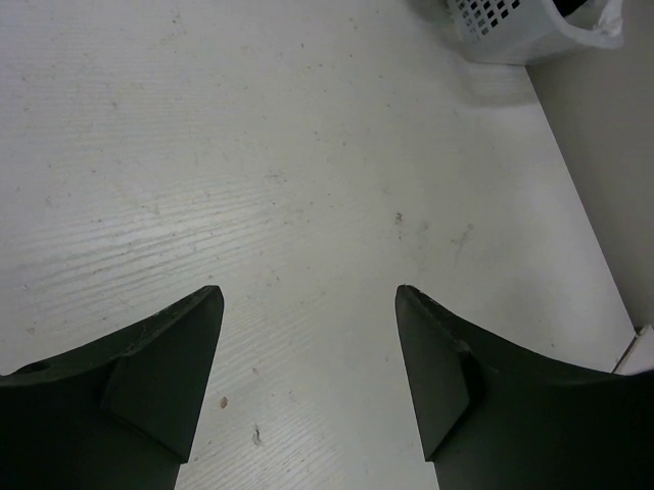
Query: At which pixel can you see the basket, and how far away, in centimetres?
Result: (491, 25), 43.1 centimetres
